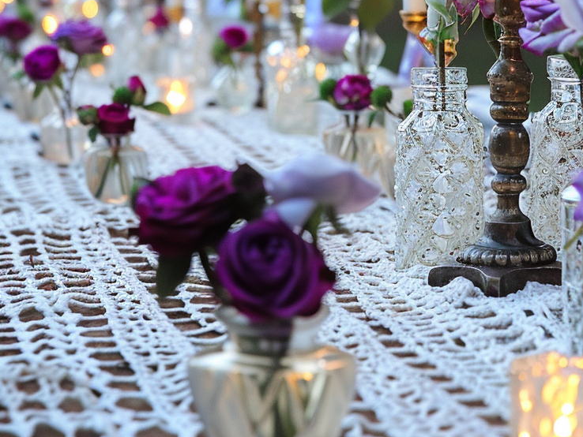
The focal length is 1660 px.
Prompt: dist the embossed glass bottle located at [438, 170] to the floral centerpiece arrangement located at [261, 304], in centimetres? Round it.
Response: 32 cm

Prompt: Any idea how wide the deep purple rose located at [272, 270] is, in centimetres? Round it.
Response: 5 cm

Prompt: How wide must the gripper open to fit around the embossed glass bottle located at [438, 170], in centimetres? Round it.
Response: 6 cm

